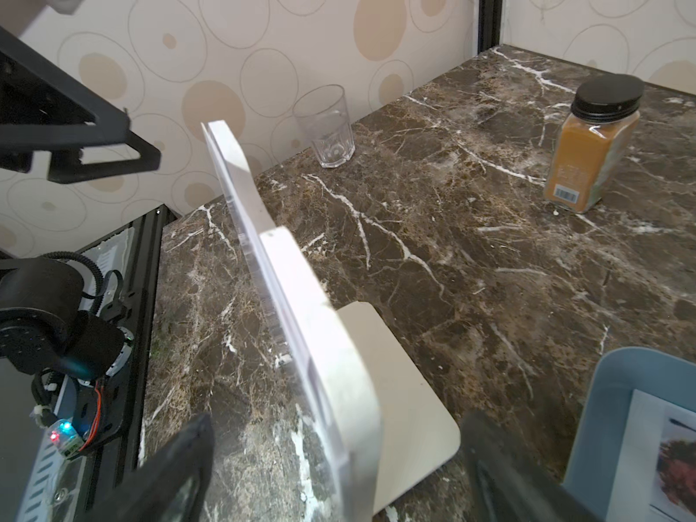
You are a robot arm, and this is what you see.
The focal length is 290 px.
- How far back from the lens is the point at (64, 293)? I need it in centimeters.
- About 27.8 cm
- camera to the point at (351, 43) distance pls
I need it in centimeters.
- About 52.9 cm
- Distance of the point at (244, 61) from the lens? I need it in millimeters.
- About 484 mm
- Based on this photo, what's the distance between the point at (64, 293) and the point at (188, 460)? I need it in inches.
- About 12.2 in
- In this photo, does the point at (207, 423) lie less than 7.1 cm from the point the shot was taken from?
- No
